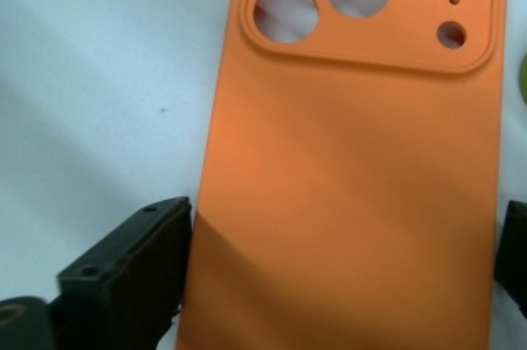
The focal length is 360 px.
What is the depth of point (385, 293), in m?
0.079
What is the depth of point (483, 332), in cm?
7.8
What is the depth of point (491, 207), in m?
0.081
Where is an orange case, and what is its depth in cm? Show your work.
Location: (339, 288)
Edge pixels: (202, 181), (496, 194)
Size in the image = sqrt((496 - 202)^2 + (194 - 181)^2) = 294 px
Actual size ≈ 6.7 cm
Distance = focal length * actual size / size in the image = 360 * 6.7 / 294 = 8.2 cm
